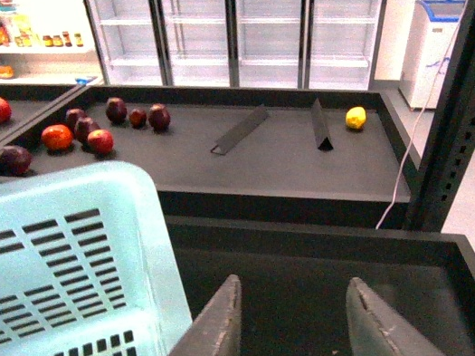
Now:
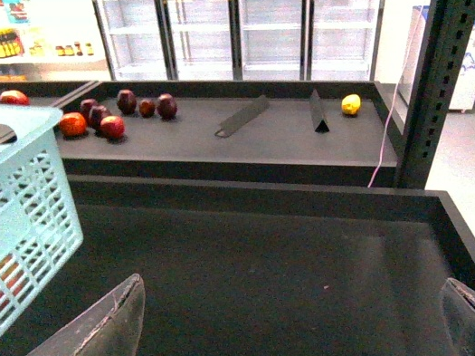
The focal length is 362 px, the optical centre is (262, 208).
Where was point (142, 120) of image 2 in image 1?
[132, 131]
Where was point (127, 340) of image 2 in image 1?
on the gripper
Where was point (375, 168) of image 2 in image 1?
[388, 206]
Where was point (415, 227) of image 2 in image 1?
[429, 273]
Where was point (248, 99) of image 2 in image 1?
[245, 107]
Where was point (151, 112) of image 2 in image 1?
[142, 123]
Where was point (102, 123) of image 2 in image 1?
[89, 138]
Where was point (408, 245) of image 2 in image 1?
[423, 295]
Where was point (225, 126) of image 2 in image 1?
[221, 141]
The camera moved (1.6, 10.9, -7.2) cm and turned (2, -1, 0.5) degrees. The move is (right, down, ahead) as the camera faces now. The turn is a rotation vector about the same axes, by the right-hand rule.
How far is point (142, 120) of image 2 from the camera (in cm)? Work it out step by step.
In image 1: (132, 131)
Lens distortion: small
Without the rotation = (132, 131) rotated by (-2, 1, -0.5) degrees = (139, 146)
Shift in y = 146 - 120 = 26 px
Pixels from centre = 146 - 208 = -62 px
Depth = (focal length × move down - pixels from centre × move ahead) / shift = (362 × 10.9 - (-62) × (-7.2)) / 26 = (3945.8 - 446.4) / 26 = 3499.4 / 26 = 134.6 cm
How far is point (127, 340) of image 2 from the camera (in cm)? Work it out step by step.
In image 1: it moves with the camera, so can't triangulate
Depth by eye ≈ 8.7 cm
